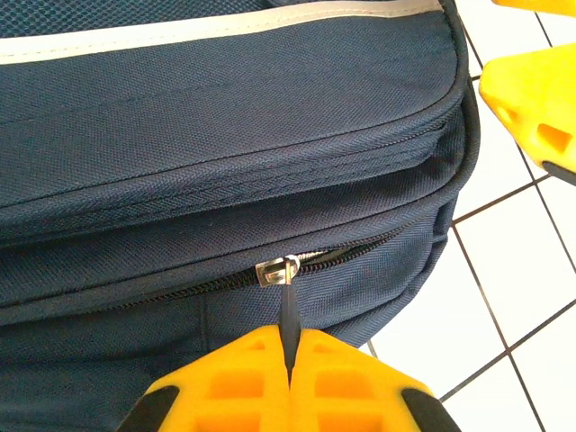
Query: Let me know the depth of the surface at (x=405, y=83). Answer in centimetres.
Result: 13.0
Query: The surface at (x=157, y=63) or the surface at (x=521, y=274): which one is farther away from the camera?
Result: surface at (x=521, y=274)
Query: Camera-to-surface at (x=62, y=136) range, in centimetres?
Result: 11.0
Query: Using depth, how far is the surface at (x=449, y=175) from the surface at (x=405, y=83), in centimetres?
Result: 4.1
